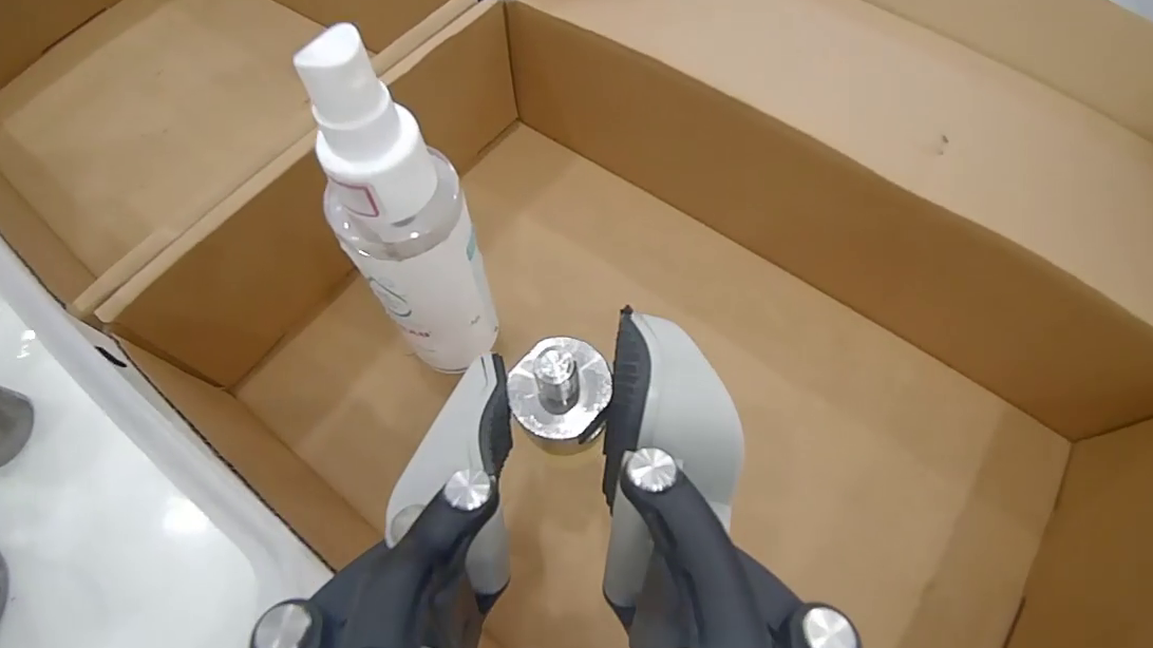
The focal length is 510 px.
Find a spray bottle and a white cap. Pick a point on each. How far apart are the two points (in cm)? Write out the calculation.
Spray bottle: pixel (396, 208), depth ≈ 12.9 cm
White cap: pixel (372, 146), depth ≈ 11.8 cm
Difference in the image plane ≈ 1.2 cm
Depth difference = 12.9 - 11.8 = 1.1 cm
Distance = sqrt(difference in the image plane^2 + depth difference^2) = sqrt(1.2^2 + 1.1^2) = 1.6 cm
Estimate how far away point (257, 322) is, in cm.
20.9
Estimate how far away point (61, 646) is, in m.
0.18
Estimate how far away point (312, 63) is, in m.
0.10
